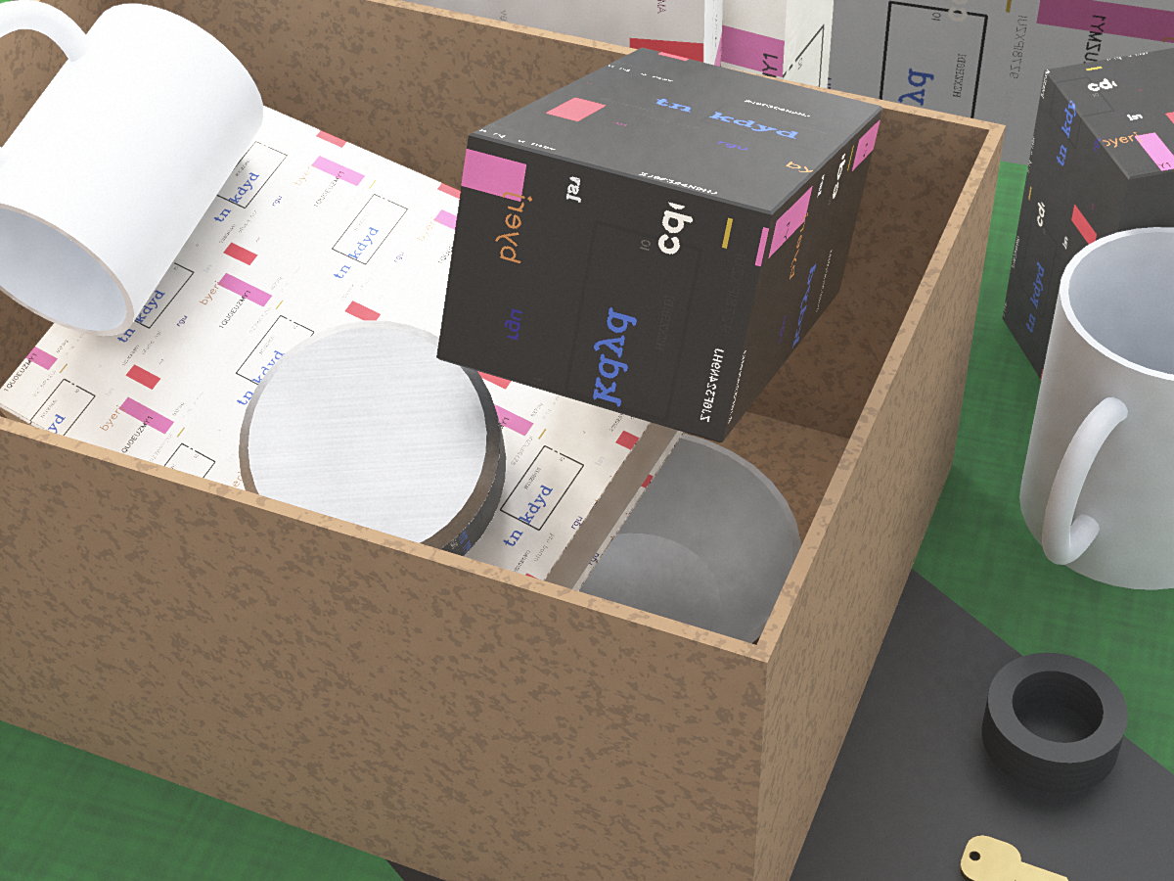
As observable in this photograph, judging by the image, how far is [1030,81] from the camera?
1195 mm

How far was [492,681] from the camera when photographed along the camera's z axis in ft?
1.79

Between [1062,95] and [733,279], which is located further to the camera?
[1062,95]

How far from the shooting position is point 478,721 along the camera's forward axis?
0.56 meters

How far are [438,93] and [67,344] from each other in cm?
17.7

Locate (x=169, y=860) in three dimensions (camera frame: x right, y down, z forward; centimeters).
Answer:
(-14.6, 14.7, 65.0)

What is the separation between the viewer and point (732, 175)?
53.5 cm

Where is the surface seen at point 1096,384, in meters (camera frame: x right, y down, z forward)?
(0.184, -0.020, 0.671)

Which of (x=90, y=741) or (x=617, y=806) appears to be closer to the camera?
(x=617, y=806)

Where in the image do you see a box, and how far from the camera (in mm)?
(654, 237), 522 mm

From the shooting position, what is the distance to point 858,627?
2.089 feet

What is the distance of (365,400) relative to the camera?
0.60 metres

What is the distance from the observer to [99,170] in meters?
0.64

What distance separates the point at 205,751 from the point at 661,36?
329mm

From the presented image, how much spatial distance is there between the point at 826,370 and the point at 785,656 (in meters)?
0.27

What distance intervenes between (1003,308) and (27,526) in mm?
456

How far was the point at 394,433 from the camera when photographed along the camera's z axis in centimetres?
59.7

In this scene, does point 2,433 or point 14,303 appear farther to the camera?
point 14,303
